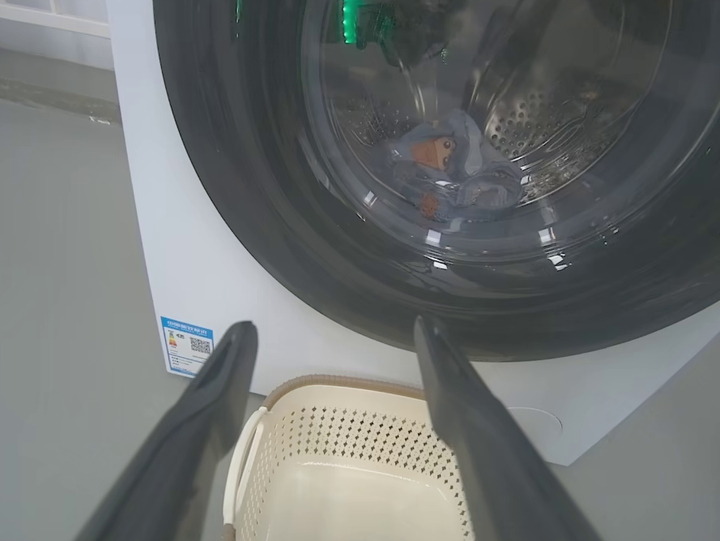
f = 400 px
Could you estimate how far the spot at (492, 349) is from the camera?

35.2 cm.

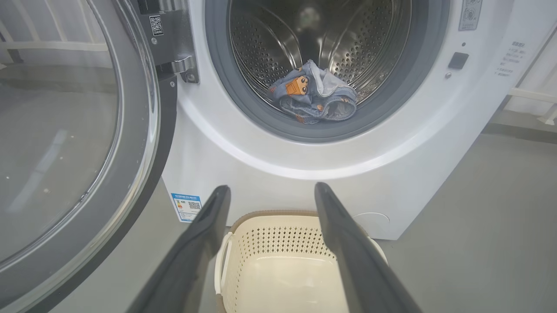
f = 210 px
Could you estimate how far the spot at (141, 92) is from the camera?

21.7 cm.

